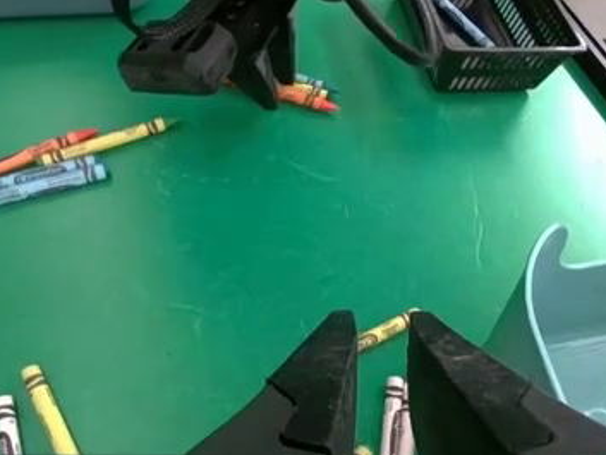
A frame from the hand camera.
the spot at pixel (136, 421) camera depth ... 275 millimeters
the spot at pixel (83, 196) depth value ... 344 millimeters
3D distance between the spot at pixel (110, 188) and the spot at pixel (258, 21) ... 133 millimeters
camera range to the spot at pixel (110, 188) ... 349 millimeters
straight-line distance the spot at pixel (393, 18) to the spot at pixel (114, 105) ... 244 millimeters
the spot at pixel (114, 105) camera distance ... 388 millimeters
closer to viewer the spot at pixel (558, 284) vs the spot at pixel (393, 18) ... The spot at pixel (558, 284)
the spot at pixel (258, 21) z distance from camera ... 319 millimeters
